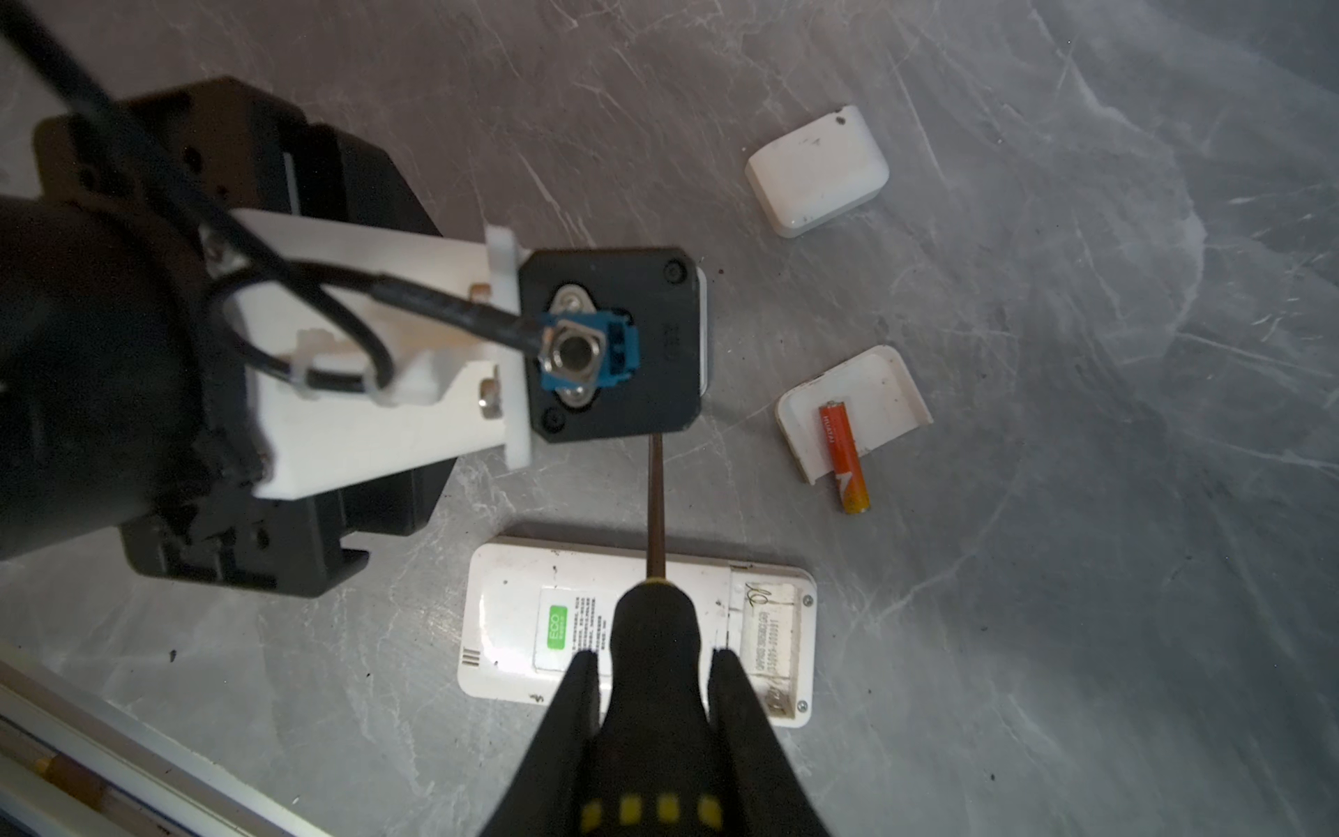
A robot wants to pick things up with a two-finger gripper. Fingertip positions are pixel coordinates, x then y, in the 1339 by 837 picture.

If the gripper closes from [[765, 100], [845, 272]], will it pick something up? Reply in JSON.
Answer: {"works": true}

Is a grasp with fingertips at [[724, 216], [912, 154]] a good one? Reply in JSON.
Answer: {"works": true}

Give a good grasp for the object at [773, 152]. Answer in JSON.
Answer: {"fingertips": [[786, 119], [847, 239]]}

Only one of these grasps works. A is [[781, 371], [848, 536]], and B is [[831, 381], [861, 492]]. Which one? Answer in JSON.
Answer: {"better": "A", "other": "too_narrow"}

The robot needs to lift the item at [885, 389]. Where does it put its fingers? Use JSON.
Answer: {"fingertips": [[764, 464], [937, 387]]}

